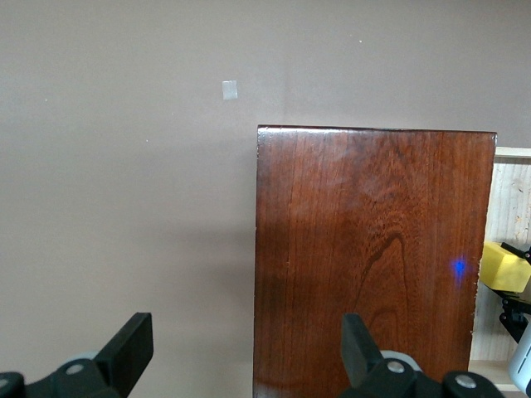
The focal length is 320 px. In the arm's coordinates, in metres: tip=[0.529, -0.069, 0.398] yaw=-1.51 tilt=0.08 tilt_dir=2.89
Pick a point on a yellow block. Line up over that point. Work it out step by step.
Yellow block: pixel (504, 271)
Where the gripper would land: (263, 229)
Offset right in the image ~ 0.302 m
Offset up in the image ~ -0.070 m
Image right, in the arm's axes = (cos(yaw), sin(yaw)) = (cos(-1.51), sin(-1.51)) = (0.061, -0.998)
Image up, in the arm's axes = (-sin(yaw), cos(yaw)) = (0.998, 0.061)
Move = offset right * image right + offset up * image up = 0.302 * (0.061, -0.998) + (-0.070) * (0.998, 0.061) = (-0.051, -0.306) m
Goal = tip + move = (0.529, -0.069) + (-0.051, -0.306) = (0.478, -0.375) m
Distance to move = sqrt((-0.051)**2 + (-0.306)**2) = 0.310 m
Lined up to begin with (within 0.02 m)? 0.310 >= 0.02, so no
